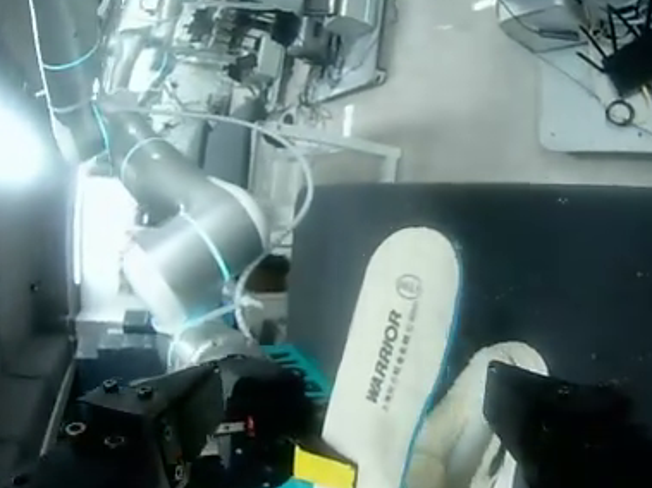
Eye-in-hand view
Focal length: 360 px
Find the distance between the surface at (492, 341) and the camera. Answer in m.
0.33m

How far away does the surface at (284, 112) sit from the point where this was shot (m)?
2.93m

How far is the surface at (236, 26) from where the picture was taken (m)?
3.17m

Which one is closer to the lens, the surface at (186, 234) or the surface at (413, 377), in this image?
the surface at (413, 377)

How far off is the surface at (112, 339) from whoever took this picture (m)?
1.59m

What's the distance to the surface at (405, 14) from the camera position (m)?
1.59m

